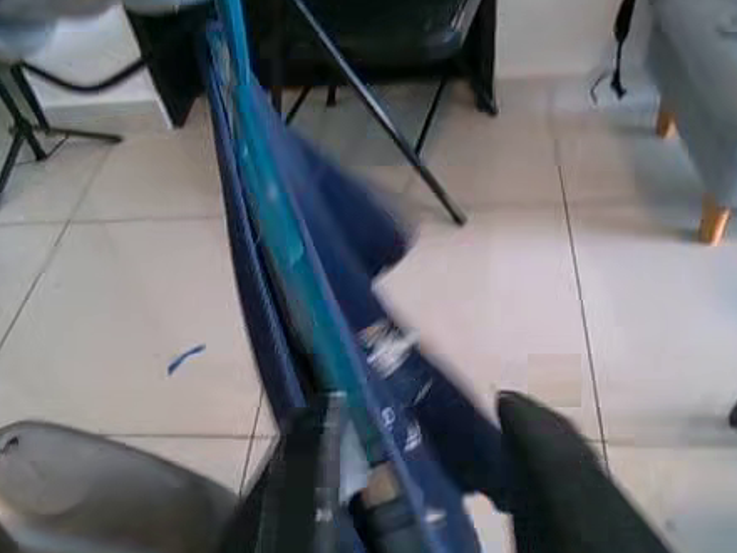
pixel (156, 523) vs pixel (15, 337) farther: pixel (15, 337)
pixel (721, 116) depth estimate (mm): 1015
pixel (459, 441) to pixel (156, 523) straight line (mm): 222
